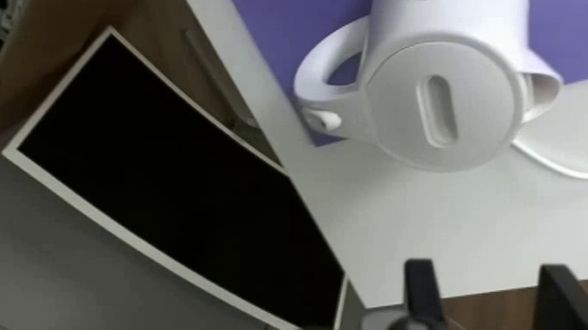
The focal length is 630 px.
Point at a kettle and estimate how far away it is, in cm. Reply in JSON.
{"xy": [447, 7], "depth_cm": 41.7}
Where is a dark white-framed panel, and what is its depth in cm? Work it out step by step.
Location: (165, 187)
Opposite edges: (55, 89), (337, 323)
Span in the image = sqrt((337 - 55)^2 + (323 - 89)^2) = 366 px
True span: about 73.5 cm
Distance = focal length * true span / span in the image = 630 * 73.5 / 366 = 126.5 cm
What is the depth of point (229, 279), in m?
1.270
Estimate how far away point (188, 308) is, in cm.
133.4
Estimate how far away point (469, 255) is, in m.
0.802
